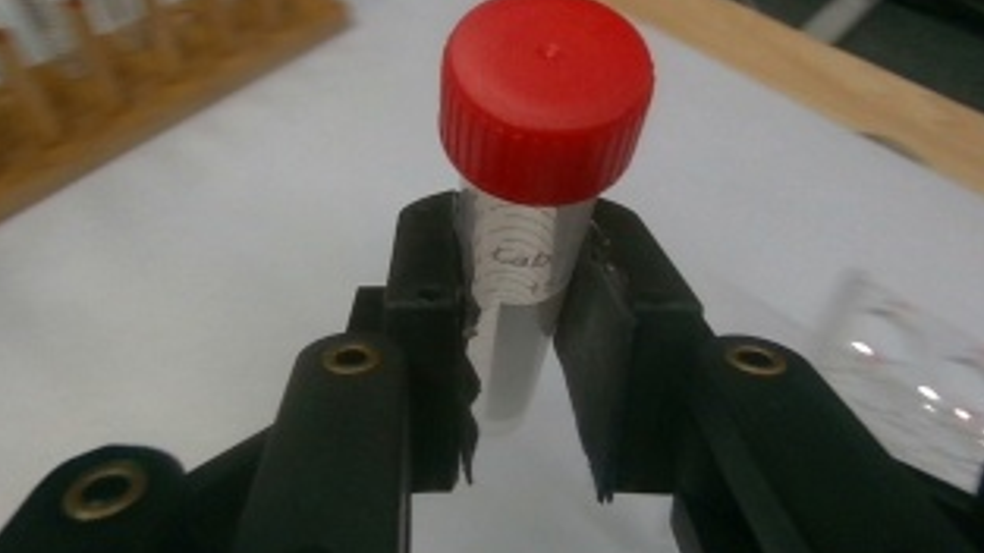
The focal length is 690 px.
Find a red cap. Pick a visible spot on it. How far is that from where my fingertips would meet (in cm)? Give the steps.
Where the fingertips would meet: pixel (499, 255), depth ≈ 11.2 cm
Red cap: pixel (545, 64), depth ≈ 6.2 cm
Forward = object depth - fingertip depth = 6.2 - 11.2 = -5.0 cm
Right of the fingertips ≈ 0.0 cm
Down from the fingertips ≈ -2.0 cm
Straight-line distance = sqrt(forward^2 + right^2 + down^2) = sqrt((-5.0)^2 + 0.0^2 + (-2.0)^2) = 5.4 cm
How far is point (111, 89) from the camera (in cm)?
30.4
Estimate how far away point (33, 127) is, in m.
0.291
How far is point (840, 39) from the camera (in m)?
1.441
